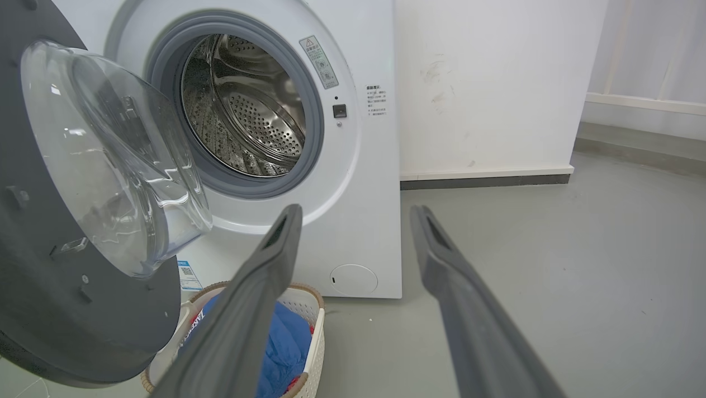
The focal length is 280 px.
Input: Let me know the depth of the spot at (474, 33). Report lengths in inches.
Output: It's roughly 34.3 inches from the lens.
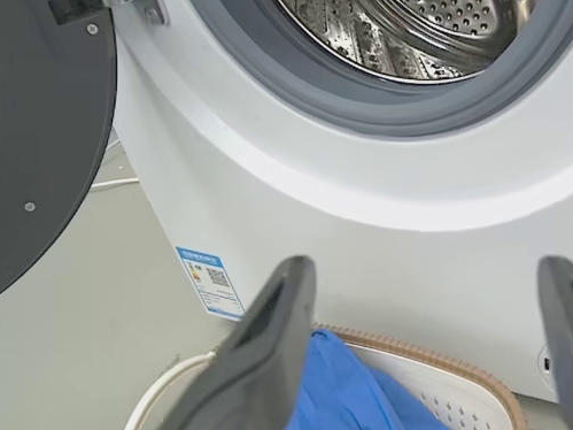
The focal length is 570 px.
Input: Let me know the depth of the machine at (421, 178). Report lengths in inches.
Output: It's roughly 18.5 inches from the lens.
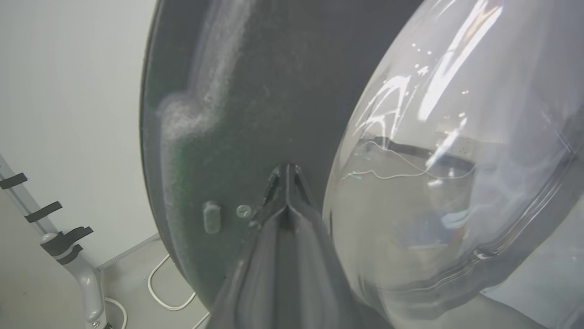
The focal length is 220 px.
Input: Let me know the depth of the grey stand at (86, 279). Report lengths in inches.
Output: It's roughly 22.3 inches from the lens.
